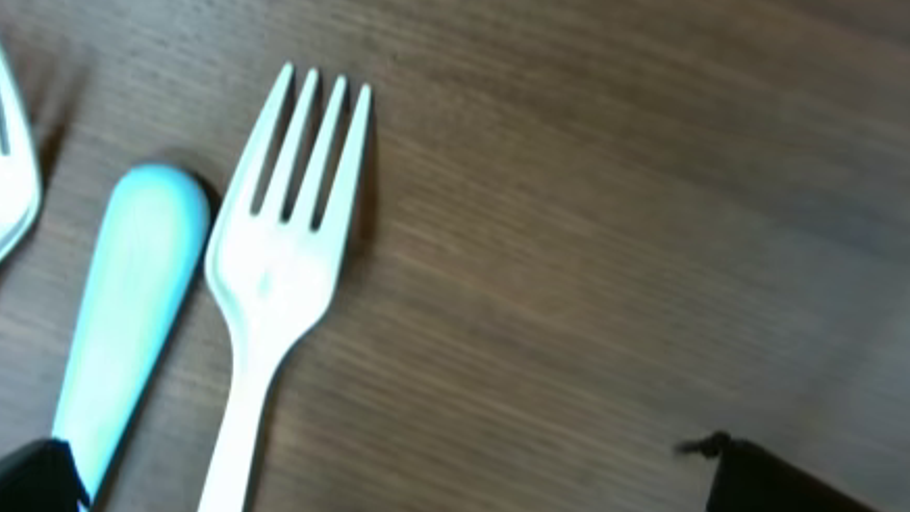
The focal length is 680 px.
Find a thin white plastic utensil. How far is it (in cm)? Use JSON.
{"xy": [155, 223], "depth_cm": 14.4}
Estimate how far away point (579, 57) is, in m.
0.141
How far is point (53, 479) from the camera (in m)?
0.089
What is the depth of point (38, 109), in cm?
14.8
